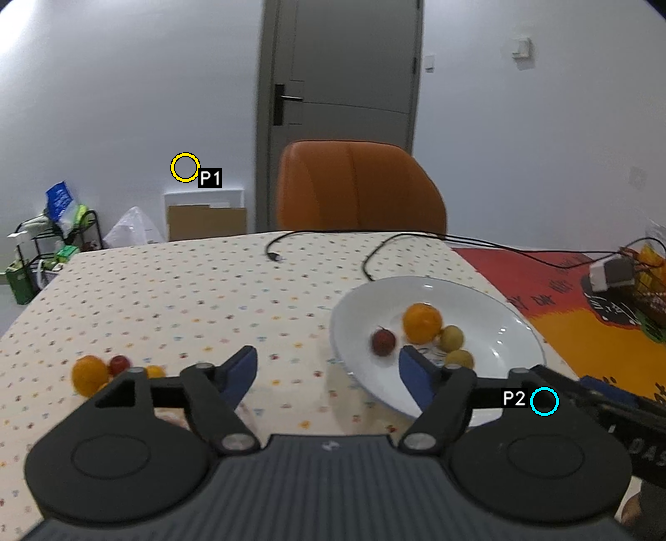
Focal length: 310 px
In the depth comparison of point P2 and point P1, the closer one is point P2.
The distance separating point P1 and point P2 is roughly one hundred seventy-six centimetres.
